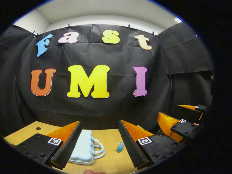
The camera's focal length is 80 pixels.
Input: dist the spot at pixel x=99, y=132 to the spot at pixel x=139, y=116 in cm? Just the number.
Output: 35.3
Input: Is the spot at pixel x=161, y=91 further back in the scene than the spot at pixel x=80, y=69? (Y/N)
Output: Y
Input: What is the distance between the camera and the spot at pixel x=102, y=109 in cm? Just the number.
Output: 51.0
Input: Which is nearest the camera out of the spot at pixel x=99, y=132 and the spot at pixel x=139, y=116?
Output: spot at pixel x=99, y=132
